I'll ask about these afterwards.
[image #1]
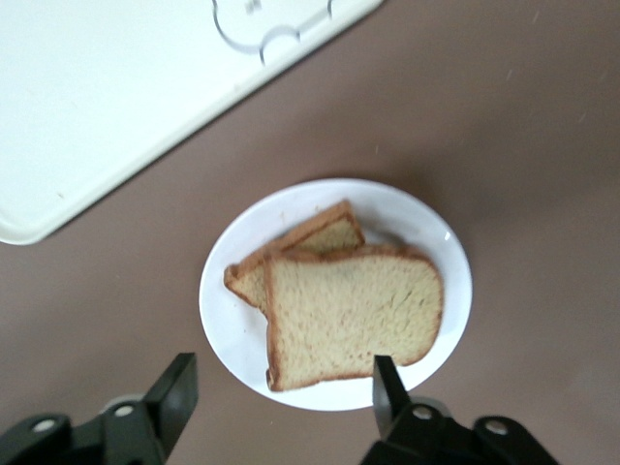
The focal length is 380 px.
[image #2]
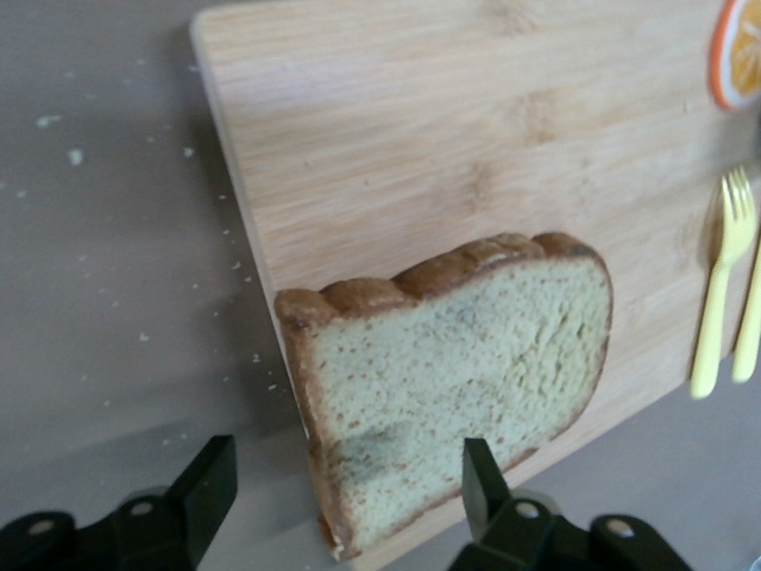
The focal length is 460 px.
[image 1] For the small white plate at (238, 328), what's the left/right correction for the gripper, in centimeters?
5.3 centimeters left.
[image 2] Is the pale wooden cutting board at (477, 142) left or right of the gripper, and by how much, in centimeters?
4.3 centimeters right.
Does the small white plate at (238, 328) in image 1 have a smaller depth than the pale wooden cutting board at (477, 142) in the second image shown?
No.
